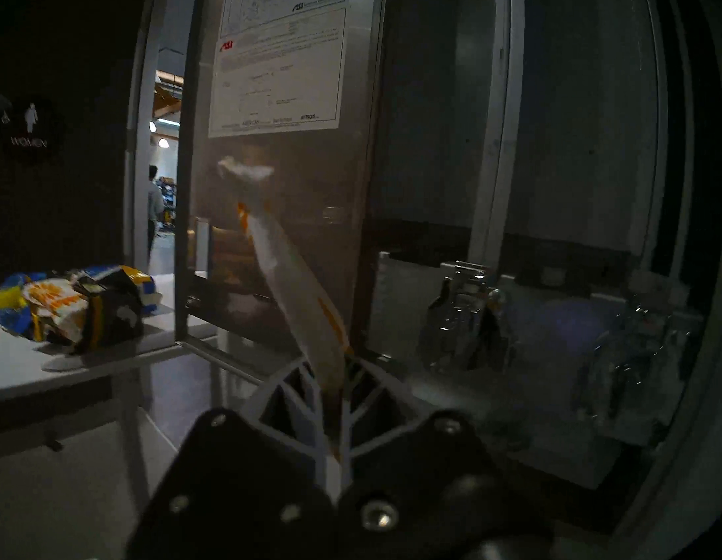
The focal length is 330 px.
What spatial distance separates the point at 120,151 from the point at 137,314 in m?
1.396

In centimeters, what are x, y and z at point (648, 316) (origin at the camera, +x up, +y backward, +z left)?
(-2.4, -19.0, -18.7)

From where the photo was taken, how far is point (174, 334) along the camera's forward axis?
52.0cm

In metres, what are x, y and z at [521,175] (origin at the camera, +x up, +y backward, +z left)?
(0.103, -0.316, -0.162)

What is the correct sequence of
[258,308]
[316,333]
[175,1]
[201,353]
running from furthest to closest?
[175,1] > [201,353] > [258,308] > [316,333]

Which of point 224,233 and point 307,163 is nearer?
point 307,163

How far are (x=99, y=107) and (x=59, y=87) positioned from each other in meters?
0.213

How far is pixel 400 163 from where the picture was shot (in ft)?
1.271

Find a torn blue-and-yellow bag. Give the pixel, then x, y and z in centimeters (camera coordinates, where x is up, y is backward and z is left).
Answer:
(69, 304), at (-3.6, -37.0, 39.5)

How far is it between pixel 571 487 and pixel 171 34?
309.6cm

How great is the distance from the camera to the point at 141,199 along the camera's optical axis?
5.013 feet

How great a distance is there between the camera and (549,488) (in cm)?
23.8

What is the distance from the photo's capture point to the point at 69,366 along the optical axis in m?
0.369

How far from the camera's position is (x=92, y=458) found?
1270mm

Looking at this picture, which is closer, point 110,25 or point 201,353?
point 201,353

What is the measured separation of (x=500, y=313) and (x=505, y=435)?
0.107 meters

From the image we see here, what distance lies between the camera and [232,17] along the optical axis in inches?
14.26

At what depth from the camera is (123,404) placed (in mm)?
730
